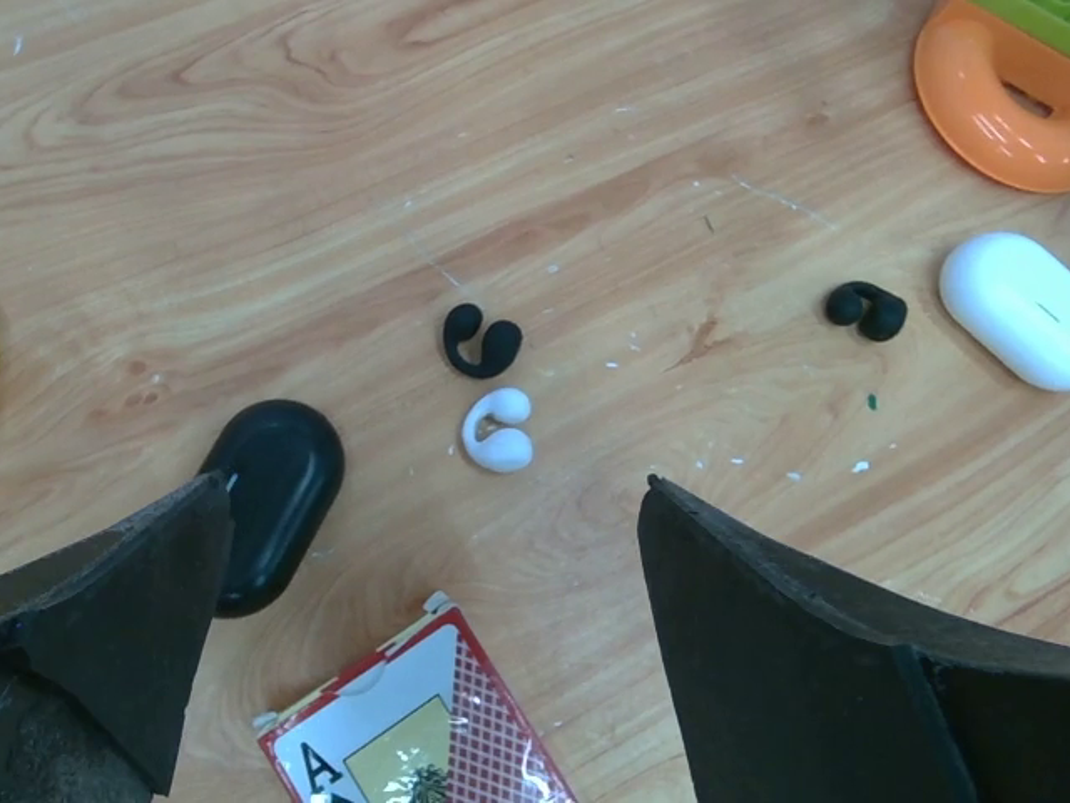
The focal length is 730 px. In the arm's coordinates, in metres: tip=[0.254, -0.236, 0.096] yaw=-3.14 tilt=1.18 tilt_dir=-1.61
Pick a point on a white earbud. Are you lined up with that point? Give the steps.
White earbud: pixel (499, 452)
Going straight down, the gripper lands at: (405, 538)
Gap right in the picture ≈ 0.028 m
Gap up in the picture ≈ 0.027 m
Picture right, in the arm's axes = (cos(yaw), sin(yaw)) = (cos(-3.14), sin(-3.14)) = (-1.000, -0.002)
Picture up, in the arm's axes = (-sin(yaw), cos(yaw)) = (0.002, -1.000)
Move = gap right × picture right + gap up × picture up = 0.028 × (-1.000, -0.002) + 0.027 × (0.002, -1.000) = (-0.028, -0.027) m
Target = tip + move = (0.254, -0.236) + (-0.028, -0.027) = (0.226, -0.263) m
Length of the move = √((-0.028)² + (-0.027)²) = 0.039 m
Lined up (within 0.02 m)? 0.039 ≥ 0.02, so no
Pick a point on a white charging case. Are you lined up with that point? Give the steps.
White charging case: pixel (1015, 296)
Going straight down, the gripper lands at: (405, 538)
Gap right in the picture ≈ 0.212 m
Gap up in the picture ≈ 0.087 m
Picture right, in the arm's axes = (cos(yaw), sin(yaw)) = (cos(-3.14), sin(-3.14)) = (-1.000, -0.002)
Picture up, in the arm's axes = (-sin(yaw), cos(yaw)) = (0.002, -1.000)
Move = gap right × picture right + gap up × picture up = 0.212 × (-1.000, -0.002) + 0.087 × (0.002, -1.000) = (-0.212, -0.087) m
Target = tip + move = (0.254, -0.236) + (-0.212, -0.087) = (0.042, -0.323) m
Length of the move = √((-0.212)² + (-0.087)²) = 0.229 m
Lined up (within 0.02 m)? 0.229 ≥ 0.02, so no
